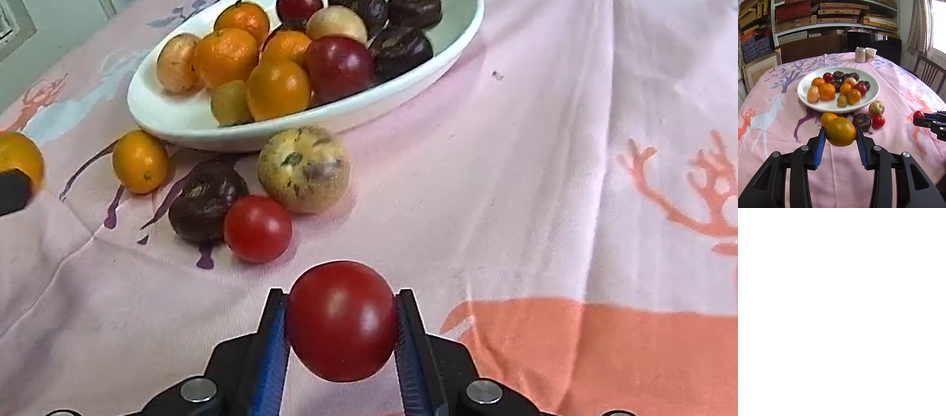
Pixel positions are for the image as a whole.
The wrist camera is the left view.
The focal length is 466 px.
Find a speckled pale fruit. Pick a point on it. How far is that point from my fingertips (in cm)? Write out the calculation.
Where the fingertips would meet: at (346, 314), depth: about 12.9 cm
Speckled pale fruit: at (302, 169), depth: about 19.8 cm
Ahead = object depth - fingertip depth = 19.8 - 12.9 = 6.9 cm
Right of the fingertips: about -1.8 cm
Down from the fingertips: about -4.4 cm
Distance = sqrt(ahead^2 + right^2 + down^2) = sqrt(6.9^2 + (-1.8)^2 + (-4.4)^2) = 8.4 cm
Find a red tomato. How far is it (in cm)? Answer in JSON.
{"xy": [341, 320], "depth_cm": 10.7}
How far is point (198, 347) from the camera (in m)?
0.175
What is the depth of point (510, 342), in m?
0.145
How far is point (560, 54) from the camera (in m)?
0.267
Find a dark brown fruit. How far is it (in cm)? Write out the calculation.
Pixel: (204, 200)
Opposite edges: (186, 242), (229, 159)
Span in the image = sqrt((229 - 186)^2 + (242 - 159)^2) = 93 px
Actual span: about 4.7 cm
Depth = focal length * actual span / span in the image = 466 * 4.7 / 93 = 23.6 cm
